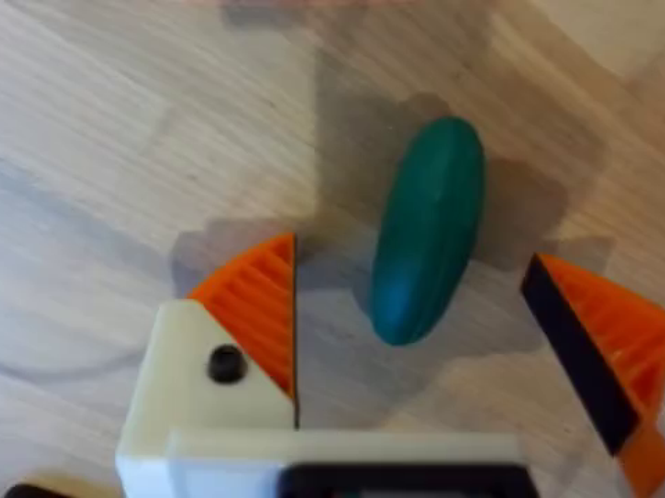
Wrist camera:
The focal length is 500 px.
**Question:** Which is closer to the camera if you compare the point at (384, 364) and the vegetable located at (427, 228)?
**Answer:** Closer: the vegetable located at (427, 228)

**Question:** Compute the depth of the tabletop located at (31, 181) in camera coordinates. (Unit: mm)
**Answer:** That's 171 millimetres.

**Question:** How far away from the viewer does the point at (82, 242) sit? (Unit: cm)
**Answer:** Approximately 18.4 centimetres.

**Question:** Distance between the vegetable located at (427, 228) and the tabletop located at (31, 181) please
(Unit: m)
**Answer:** I get 0.139 metres.

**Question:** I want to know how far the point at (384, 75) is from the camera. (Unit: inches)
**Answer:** The depth is 6.9 inches.

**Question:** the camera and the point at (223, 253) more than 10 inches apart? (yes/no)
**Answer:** no

